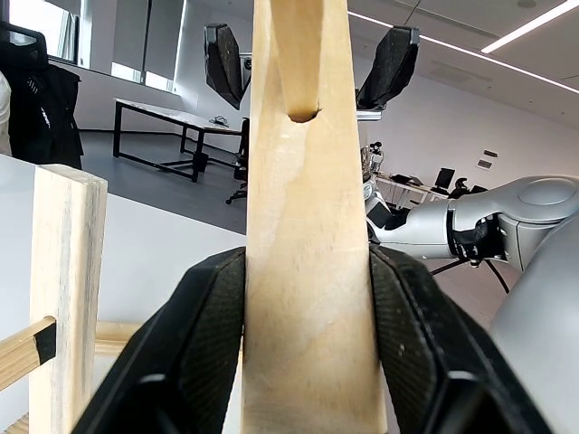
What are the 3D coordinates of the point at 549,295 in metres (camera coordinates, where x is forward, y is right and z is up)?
(0.205, 0.188, -0.045)

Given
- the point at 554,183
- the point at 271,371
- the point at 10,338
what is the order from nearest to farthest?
the point at 271,371 < the point at 10,338 < the point at 554,183

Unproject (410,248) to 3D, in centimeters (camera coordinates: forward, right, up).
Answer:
(36.4, 14.8, -1.8)

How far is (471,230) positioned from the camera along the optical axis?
30.7cm

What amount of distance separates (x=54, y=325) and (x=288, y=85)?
0.21 metres

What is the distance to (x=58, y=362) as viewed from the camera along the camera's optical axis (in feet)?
0.59

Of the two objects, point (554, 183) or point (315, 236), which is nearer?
point (315, 236)

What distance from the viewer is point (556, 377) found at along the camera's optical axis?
0.605 ft

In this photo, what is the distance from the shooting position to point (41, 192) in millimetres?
164

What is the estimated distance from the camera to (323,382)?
3.04 inches

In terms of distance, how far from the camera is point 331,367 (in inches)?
3.07

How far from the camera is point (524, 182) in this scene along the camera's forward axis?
0.919 feet

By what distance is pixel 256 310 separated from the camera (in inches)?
3.23

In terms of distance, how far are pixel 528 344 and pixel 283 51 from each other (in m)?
0.26

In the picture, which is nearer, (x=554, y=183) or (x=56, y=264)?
(x=56, y=264)

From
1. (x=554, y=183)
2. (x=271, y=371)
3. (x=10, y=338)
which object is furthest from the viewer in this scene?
(x=554, y=183)

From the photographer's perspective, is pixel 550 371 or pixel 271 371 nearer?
pixel 271 371

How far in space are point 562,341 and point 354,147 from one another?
21.6 centimetres

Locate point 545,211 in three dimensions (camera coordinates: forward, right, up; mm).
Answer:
(250, 225, 22)

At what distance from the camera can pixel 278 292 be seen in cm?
8.3

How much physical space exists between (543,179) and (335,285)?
0.977 ft

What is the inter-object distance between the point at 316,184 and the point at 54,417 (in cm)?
24.8

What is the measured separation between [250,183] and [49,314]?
0.18 m
